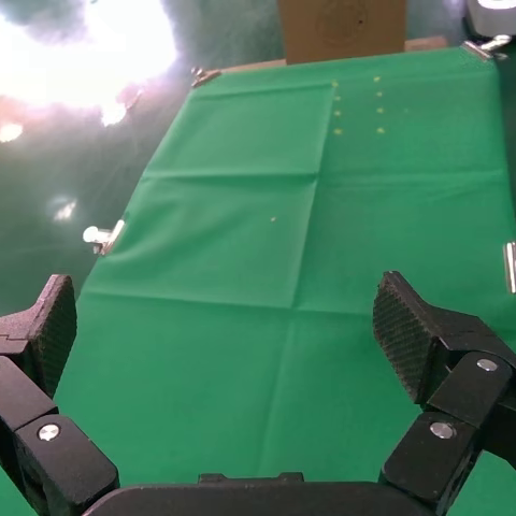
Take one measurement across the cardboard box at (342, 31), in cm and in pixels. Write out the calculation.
Real size ≈ 38.5 cm
Endpoints: (283, 31), (405, 31)
Apparent size = 405 - 283 = 122 px
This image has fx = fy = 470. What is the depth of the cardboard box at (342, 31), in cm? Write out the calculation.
Depth = focal length · real size / apparent size = 470 · 38.5 / 122 = 148.3 cm
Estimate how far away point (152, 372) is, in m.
0.60
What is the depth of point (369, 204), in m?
0.70
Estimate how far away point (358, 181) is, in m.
0.73
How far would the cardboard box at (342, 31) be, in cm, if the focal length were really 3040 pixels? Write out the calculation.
Depth = focal length · real size / apparent size = 3040 · 38.5 / 122 = 959.3 cm
